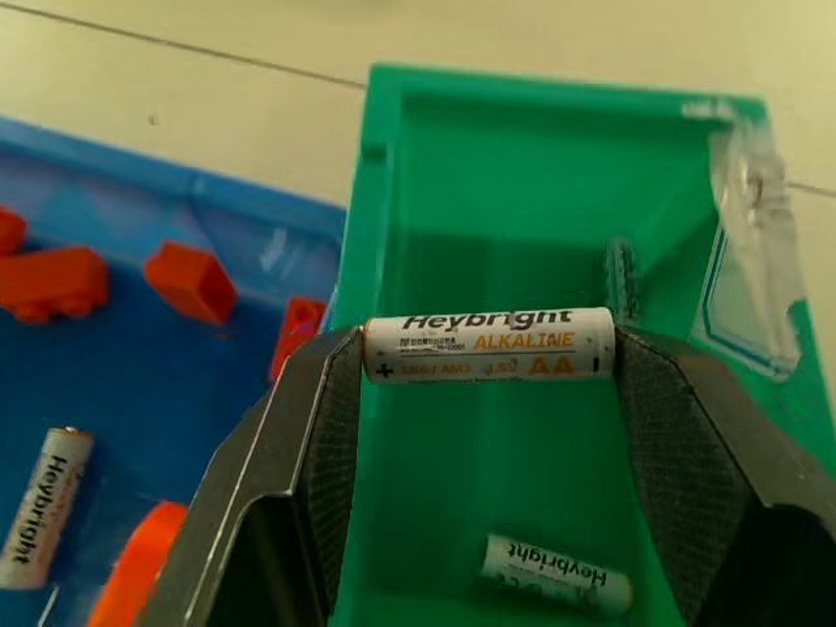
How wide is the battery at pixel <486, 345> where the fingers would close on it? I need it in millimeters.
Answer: About 13 millimeters.
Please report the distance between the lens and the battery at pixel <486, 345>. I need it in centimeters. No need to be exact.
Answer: About 10 centimeters.
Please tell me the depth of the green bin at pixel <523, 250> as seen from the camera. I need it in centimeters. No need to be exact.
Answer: About 21 centimeters.
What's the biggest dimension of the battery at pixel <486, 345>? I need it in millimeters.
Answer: About 46 millimeters.
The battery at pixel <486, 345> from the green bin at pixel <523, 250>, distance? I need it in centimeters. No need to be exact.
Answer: About 12 centimeters.
